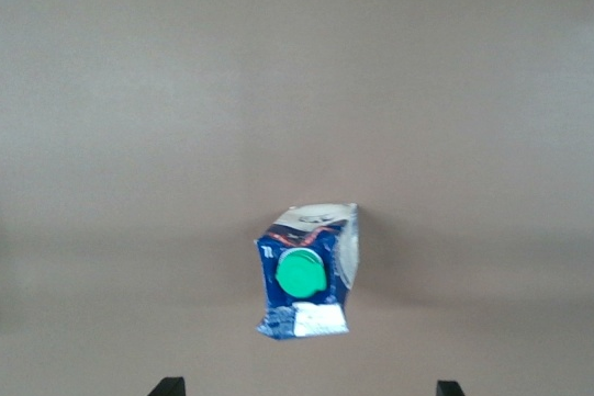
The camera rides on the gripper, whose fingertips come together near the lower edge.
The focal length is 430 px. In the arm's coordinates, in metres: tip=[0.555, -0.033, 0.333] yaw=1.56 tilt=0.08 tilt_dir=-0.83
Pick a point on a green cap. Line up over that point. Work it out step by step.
Green cap: pixel (300, 275)
Going straight down, the gripper lands at: (338, 283)
Gap right in the image ≈ -0.026 m
Gap up in the image ≈ 0.009 m
Image right, in the arm's axes = (cos(yaw), sin(yaw)) = (cos(1.56), sin(1.56)) = (0.011, 1.000)
Image up, in the arm's axes = (-sin(yaw), cos(yaw)) = (-1.000, 0.011)
Move = gap right · image right + gap up · image up = -0.026 · (0.011, 1.000) + 0.009 · (-1.000, 0.011) = (-0.009, -0.026) m
Goal = tip + move = (0.555, -0.033) + (-0.009, -0.026) = (0.546, -0.059) m
Length of the move = √((-0.009)² + (-0.026)²) = 0.028 m
Lined up before the move (within 0.02 m)? 0.028 ≥ 0.02, so no
